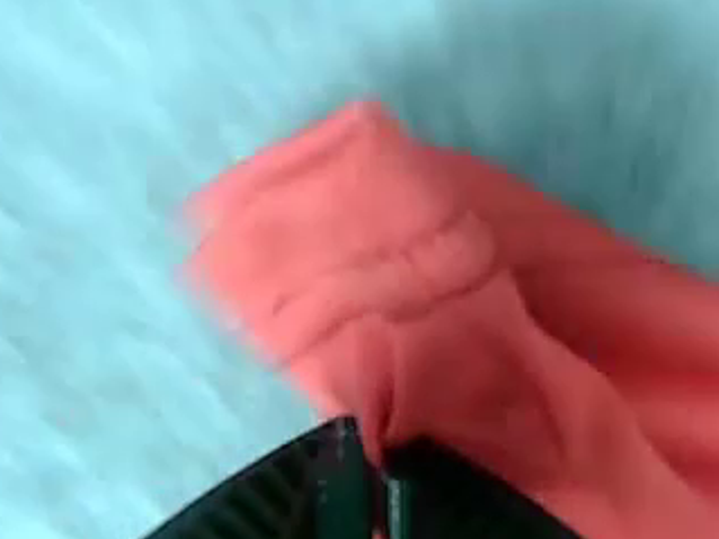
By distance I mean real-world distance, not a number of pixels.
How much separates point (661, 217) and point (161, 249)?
0.241ft

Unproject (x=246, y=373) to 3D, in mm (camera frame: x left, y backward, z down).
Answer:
(18, -166, 17)

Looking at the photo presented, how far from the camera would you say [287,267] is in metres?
0.141

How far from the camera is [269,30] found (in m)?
0.134

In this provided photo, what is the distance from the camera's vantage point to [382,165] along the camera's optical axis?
0.135 meters

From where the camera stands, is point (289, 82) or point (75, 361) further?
point (75, 361)

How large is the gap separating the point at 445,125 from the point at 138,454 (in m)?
0.081

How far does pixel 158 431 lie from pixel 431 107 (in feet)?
0.247

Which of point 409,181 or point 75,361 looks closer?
point 409,181

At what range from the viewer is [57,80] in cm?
14.1

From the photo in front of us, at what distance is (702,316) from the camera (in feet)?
0.471

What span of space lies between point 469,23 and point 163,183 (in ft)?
0.163

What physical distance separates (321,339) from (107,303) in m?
0.038

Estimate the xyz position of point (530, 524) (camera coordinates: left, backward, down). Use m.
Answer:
(-0.018, -0.109, 0.027)

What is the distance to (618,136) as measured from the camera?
0.138 meters

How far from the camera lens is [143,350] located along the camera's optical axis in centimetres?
16.6

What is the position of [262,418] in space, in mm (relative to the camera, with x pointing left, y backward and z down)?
(16, -171, 25)

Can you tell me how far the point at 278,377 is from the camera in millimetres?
167

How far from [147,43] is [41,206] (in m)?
0.032

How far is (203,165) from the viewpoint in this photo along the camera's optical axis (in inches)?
5.76
